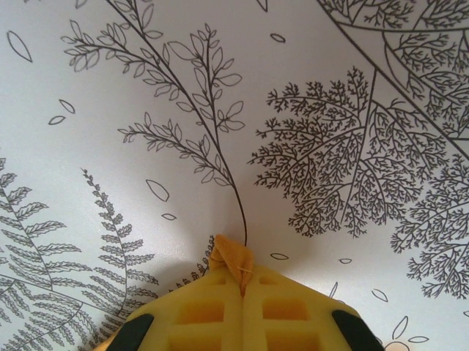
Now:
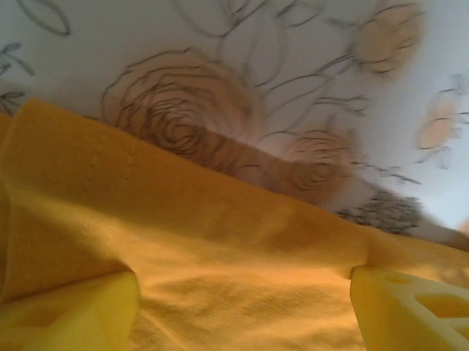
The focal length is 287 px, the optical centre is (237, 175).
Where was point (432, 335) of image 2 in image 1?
on the gripper
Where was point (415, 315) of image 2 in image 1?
on the gripper
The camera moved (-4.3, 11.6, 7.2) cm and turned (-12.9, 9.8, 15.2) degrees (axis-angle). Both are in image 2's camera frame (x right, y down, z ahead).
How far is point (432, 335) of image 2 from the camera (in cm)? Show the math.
Same point in image 1: it moves with the camera, so can't triangulate
Depth ≈ 5.6 cm
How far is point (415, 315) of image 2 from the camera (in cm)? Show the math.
Same point in image 1: it moves with the camera, so can't triangulate
Depth ≈ 6.2 cm
